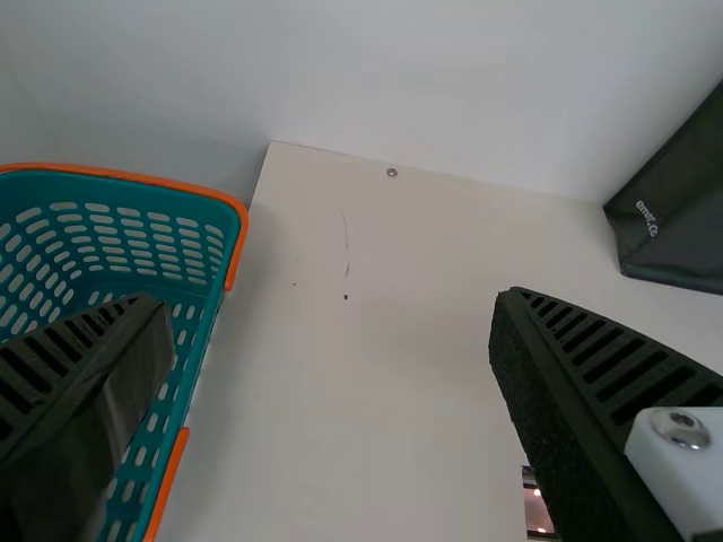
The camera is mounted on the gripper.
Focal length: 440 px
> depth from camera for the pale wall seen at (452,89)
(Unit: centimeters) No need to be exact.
52 cm
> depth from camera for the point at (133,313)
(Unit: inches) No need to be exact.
4 in
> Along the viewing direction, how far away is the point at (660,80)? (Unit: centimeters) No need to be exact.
48 cm
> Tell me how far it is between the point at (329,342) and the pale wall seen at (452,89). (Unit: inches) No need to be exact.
13 in
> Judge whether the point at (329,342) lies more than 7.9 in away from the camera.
yes
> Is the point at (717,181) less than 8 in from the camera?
no
